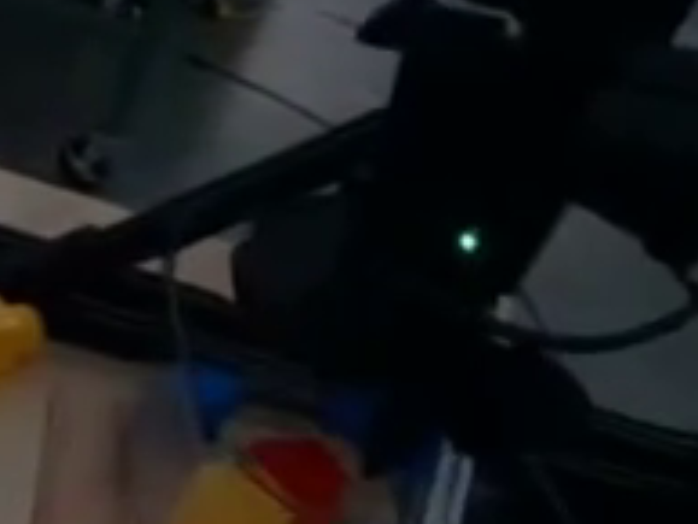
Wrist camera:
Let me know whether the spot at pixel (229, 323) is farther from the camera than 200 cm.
No.

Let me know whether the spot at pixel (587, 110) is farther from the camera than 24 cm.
Yes.

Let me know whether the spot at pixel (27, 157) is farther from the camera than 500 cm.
No.

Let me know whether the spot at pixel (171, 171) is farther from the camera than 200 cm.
Yes.

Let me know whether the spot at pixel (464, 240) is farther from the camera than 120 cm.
No.

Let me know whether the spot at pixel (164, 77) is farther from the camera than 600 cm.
No.

